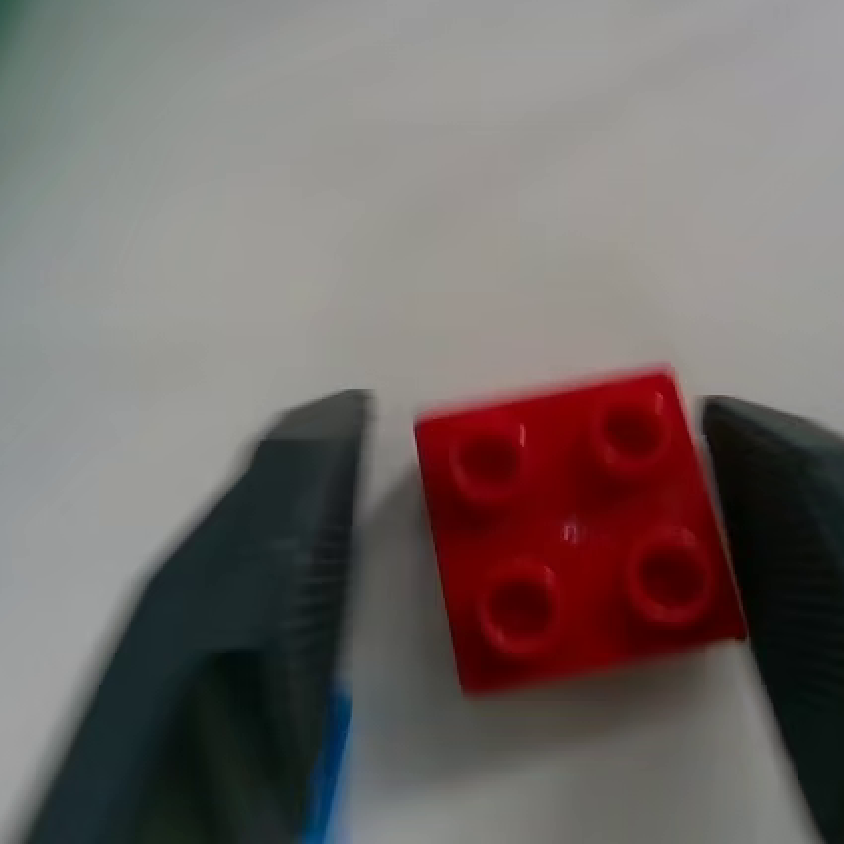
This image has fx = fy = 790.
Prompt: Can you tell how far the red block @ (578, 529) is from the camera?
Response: The depth is 9.3 cm.

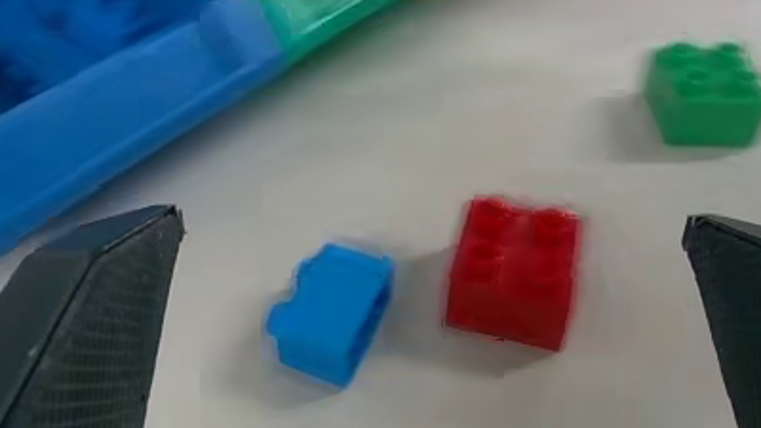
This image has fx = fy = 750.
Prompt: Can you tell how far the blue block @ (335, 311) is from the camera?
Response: The depth is 18.6 cm.

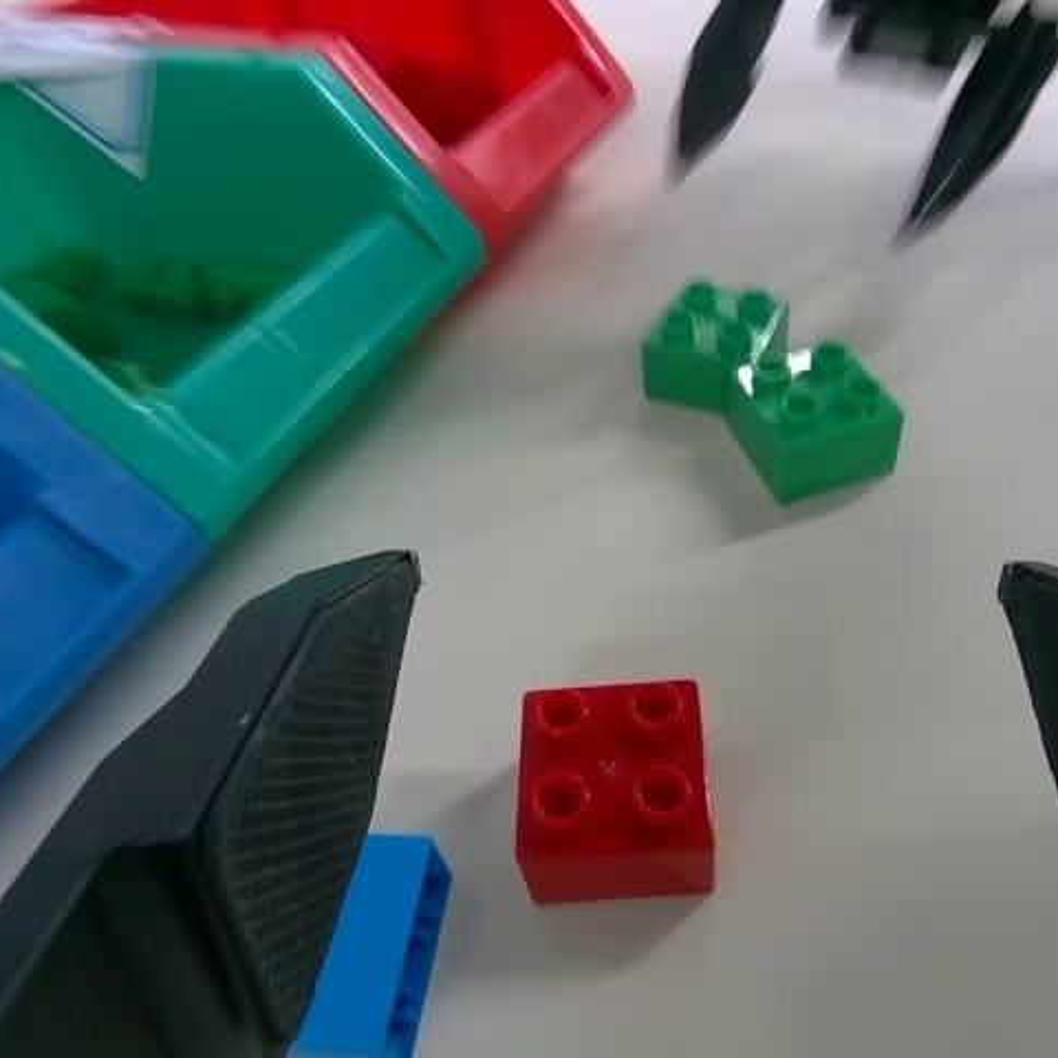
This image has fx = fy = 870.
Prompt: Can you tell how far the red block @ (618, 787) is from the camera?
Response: The depth is 14.6 cm.

